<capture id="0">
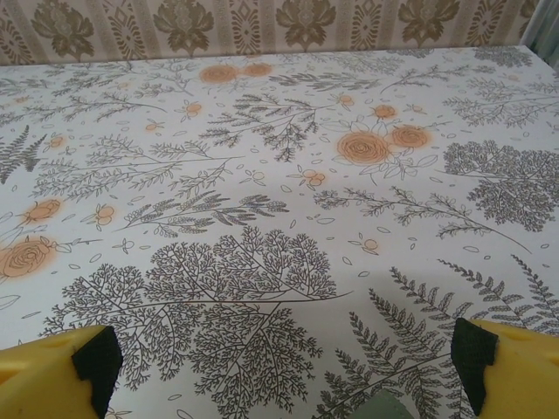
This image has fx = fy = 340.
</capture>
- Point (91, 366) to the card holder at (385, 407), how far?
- 4.8 inches
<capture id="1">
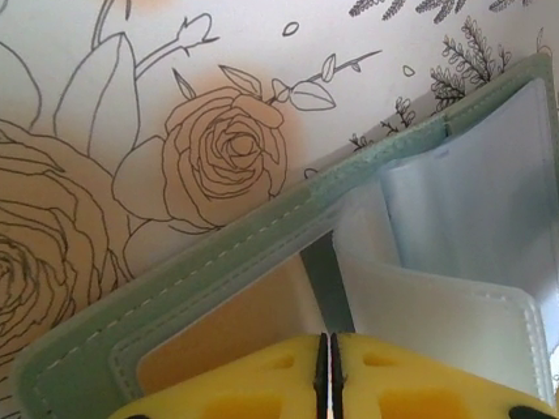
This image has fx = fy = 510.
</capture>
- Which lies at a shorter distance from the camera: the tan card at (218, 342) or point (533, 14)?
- the tan card at (218, 342)
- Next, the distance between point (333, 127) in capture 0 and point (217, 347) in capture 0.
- 7.7 inches
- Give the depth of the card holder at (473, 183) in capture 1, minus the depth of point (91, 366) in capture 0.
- 2.0 inches
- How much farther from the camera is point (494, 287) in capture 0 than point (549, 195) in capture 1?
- 1.0 inches
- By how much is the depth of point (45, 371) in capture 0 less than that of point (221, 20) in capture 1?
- 0.9 inches
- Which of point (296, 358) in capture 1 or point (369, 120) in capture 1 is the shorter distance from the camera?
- point (296, 358) in capture 1
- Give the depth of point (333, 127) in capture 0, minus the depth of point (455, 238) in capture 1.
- 6.1 inches
